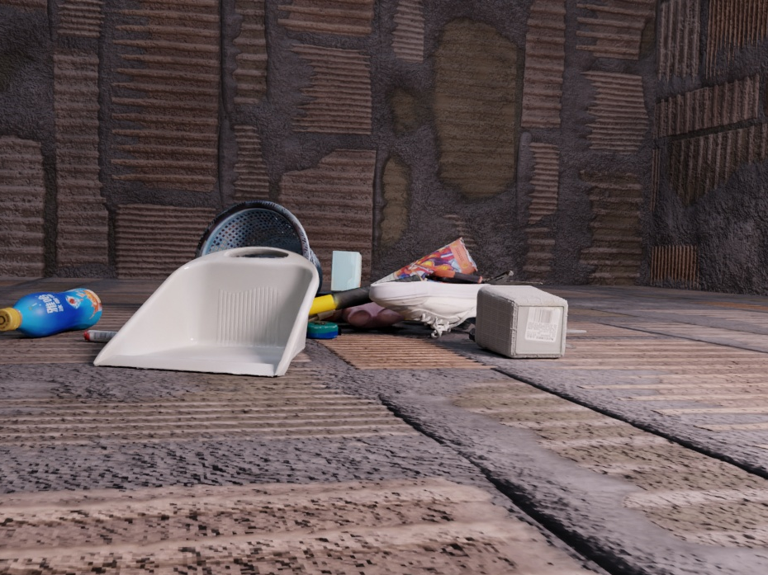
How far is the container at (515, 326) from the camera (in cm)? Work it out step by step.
Edges: (476, 322), (567, 322)
Actual size ≈ 12.3 cm
Size in the image = 567 - 476 = 91 px
Focal length ≈ 760 px
Distance = focal length * actual size / size in the image = 760 * 12.3 / 91 = 102.7 cm
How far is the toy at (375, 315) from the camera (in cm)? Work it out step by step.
Edges: (340, 319), (397, 313)
Actual size ≈ 10.0 cm
Size in the image = sqrt((397 - 340)^2 + (319 - 313)^2) = 57 px
Distance = focal length * actual size / size in the image = 760 * 10.0 / 57 = 133.3 cm
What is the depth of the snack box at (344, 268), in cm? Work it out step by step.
Edges: (344, 250), (344, 290)
Actual size ≈ 7.8 cm
Size in the image = 290 - 250 = 40 px
Distance = focal length * actual size / size in the image = 760 * 7.8 / 40 = 148.2 cm
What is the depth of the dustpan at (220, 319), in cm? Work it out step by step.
Edges: (117, 330), (305, 342)
Actual size ≈ 23.2 cm
Size in the image = sqrt((305 - 117)^2 + (342 - 330)^2) = 188 px
Distance = focal length * actual size / size in the image = 760 * 23.2 / 188 = 93.8 cm
